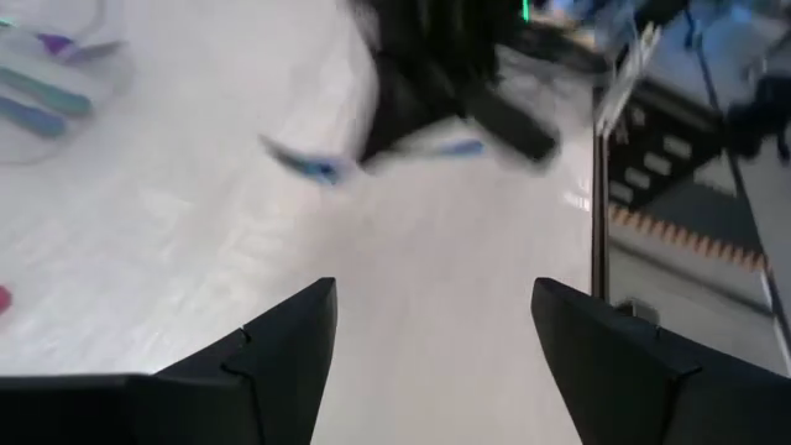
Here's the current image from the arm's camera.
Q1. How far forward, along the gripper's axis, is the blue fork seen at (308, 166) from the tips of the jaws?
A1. 30.5 cm ahead.

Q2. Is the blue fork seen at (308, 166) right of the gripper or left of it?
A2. Left, no doubt.

